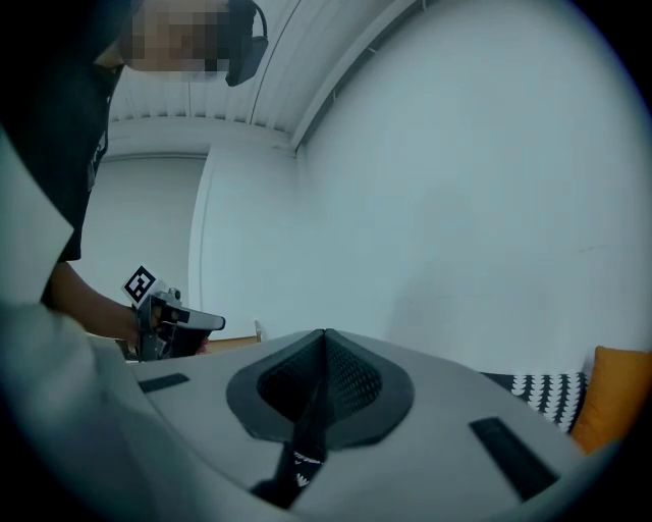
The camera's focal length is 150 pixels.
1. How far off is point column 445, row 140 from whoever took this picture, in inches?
roughly 17.4 in
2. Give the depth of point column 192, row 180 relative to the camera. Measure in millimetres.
roughly 1121 mm
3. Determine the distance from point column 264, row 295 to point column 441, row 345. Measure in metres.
roughly 1.222 m
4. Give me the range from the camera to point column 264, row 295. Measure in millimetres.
roughly 1212 mm
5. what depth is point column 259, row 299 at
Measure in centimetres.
roughly 118.4 cm
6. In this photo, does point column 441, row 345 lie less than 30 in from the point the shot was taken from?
yes
